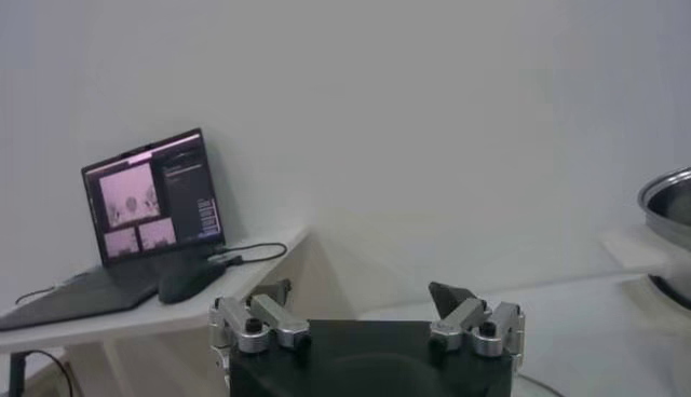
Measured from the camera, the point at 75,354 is 0.956 m away.
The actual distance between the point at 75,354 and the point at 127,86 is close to 0.738 m.
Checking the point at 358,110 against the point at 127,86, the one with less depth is the point at 358,110.
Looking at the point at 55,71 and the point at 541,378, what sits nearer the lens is the point at 541,378.
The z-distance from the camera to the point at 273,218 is 0.756 m.
